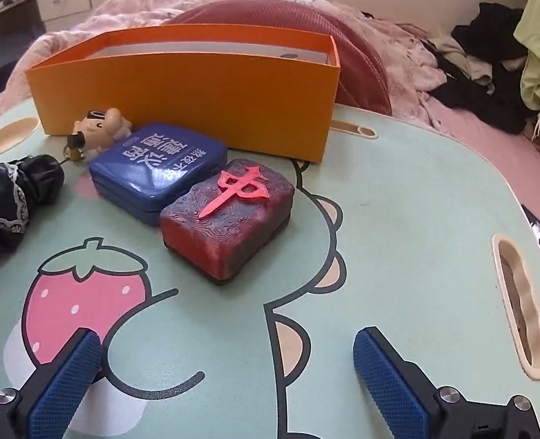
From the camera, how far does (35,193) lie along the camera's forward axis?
13.7 cm

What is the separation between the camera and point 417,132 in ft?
0.861

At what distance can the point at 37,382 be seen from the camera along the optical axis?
2.28 inches

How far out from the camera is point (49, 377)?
0.202 ft

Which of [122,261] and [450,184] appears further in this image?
[450,184]

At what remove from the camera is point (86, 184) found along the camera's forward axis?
0.171 m

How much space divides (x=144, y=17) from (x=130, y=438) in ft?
2.627

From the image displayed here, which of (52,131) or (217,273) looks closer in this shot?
(217,273)

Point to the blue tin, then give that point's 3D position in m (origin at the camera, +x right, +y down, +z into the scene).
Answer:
(159, 170), at (-0.057, -0.026, 0.150)

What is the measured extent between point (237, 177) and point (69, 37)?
21.95 inches

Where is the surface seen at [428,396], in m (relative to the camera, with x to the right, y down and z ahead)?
(0.046, 0.047, 0.065)

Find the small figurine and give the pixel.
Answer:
(103, 128)

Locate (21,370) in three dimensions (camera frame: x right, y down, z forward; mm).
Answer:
(-104, 64, 84)

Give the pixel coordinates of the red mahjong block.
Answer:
(228, 217)

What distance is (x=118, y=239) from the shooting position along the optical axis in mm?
142

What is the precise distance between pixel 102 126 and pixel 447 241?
0.766 feet

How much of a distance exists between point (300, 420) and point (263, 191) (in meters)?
0.097

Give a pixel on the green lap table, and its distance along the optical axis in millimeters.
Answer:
(399, 229), 168 millimeters

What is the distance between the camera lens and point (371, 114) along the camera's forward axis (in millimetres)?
274

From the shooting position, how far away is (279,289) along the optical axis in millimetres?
133

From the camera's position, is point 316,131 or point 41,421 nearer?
point 41,421
